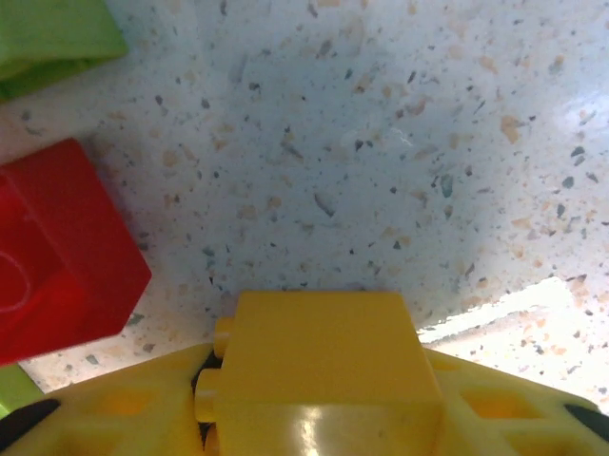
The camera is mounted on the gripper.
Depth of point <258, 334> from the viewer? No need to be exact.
About 7 centimetres
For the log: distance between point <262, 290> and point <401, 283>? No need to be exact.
About 3 centimetres
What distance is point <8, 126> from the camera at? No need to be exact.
About 7 centimetres
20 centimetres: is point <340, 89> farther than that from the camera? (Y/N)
N
